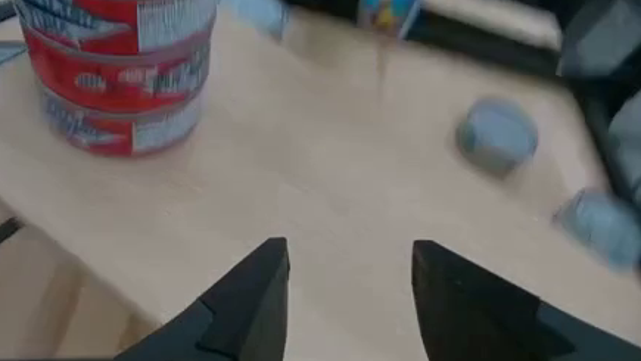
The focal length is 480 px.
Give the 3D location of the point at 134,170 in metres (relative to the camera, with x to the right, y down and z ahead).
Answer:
(-0.093, -0.005, 0.234)

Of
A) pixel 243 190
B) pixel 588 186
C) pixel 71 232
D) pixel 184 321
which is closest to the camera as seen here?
pixel 184 321

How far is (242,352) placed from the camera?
0.209 ft

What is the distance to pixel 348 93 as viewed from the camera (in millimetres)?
316

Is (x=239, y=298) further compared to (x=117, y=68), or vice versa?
(x=117, y=68)

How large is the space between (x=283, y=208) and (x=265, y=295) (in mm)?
171

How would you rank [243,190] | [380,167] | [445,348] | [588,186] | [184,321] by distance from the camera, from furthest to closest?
[588,186]
[380,167]
[243,190]
[445,348]
[184,321]

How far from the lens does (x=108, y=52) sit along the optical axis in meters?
0.183

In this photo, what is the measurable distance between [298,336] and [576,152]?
1.754 ft

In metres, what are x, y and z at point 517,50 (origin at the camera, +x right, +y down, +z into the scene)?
(0.283, -0.186, 0.687)

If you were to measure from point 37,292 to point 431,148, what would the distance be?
287 mm

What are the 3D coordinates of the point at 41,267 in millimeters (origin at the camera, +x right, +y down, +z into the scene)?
(-201, 63, 334)

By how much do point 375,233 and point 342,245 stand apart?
21mm

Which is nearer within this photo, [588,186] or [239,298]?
[239,298]

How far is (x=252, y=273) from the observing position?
0.275 ft

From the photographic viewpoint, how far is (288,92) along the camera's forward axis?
29.9cm

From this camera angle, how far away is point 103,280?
0.657 feet

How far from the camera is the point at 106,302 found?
0.335 m

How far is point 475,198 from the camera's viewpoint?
0.296 meters

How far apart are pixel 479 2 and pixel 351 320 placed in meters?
0.672

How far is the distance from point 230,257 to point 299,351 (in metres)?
0.053

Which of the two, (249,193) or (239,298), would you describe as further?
(249,193)

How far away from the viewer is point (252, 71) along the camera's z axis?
30.1cm
